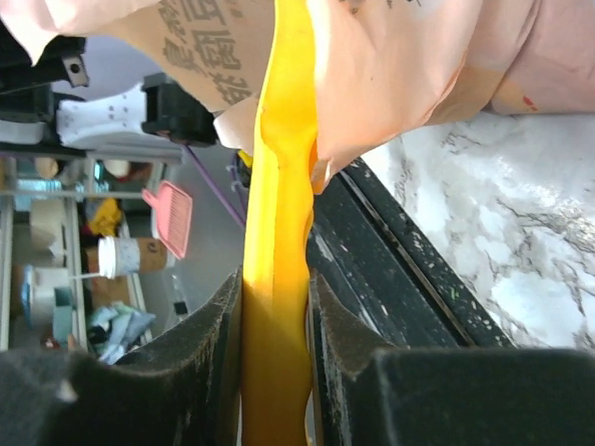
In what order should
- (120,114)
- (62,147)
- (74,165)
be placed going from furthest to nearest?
(74,165)
(62,147)
(120,114)

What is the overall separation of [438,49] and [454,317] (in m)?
0.211

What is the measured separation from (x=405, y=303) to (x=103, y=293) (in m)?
2.256

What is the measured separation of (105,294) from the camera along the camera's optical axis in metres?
2.214

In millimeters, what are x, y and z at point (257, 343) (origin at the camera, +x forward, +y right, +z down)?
(117, -12, 36)

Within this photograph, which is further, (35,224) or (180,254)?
(35,224)

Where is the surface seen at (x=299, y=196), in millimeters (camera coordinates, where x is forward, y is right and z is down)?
(139, 0, -9)

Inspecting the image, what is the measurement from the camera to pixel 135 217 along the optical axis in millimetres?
2737

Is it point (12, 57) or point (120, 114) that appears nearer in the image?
point (12, 57)

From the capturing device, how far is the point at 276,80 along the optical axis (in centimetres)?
14.5

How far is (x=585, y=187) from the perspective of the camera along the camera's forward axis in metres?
0.220

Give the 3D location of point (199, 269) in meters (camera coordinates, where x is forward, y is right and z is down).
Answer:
(0.752, -0.187, 0.089)

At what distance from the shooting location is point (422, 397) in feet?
0.111

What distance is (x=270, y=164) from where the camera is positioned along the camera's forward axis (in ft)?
0.467

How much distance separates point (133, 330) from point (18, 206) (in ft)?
3.915

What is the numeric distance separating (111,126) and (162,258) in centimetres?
42.5

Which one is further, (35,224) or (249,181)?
(35,224)

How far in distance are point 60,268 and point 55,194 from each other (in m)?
0.459

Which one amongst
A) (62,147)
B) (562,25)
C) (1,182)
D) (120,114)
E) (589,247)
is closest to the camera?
(562,25)

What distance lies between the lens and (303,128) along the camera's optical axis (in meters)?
0.147

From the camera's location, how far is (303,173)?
14.2 cm

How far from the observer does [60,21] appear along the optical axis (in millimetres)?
140

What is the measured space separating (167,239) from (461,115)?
28.80 inches
